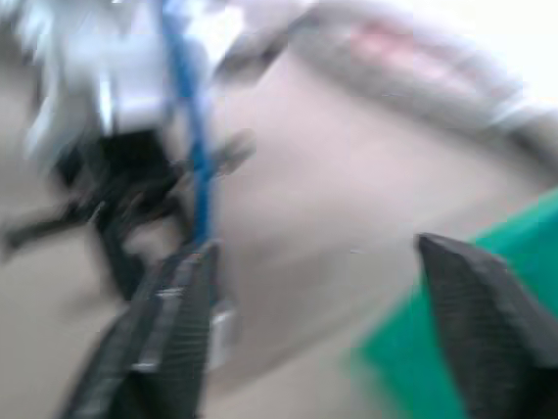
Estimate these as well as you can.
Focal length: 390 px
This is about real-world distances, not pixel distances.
Q1. What distance is there between the point at <173, 219> and the point at <158, 279>?
A1. about 0.119m

Q2. Depth estimate for the point at <72, 220>, please.
A2. about 0.165m

Q3. I'm trying to tell which is farther from the camera, the point at <173, 219> or the point at <115, 271>.
A3. the point at <173, 219>

Q4. Length of the straight line joining the point at <115, 271> and the point at <52, 74>?
A4. about 0.082m

Q5. Let me know the depth of the point at <529, 313>.
A5. about 0.065m

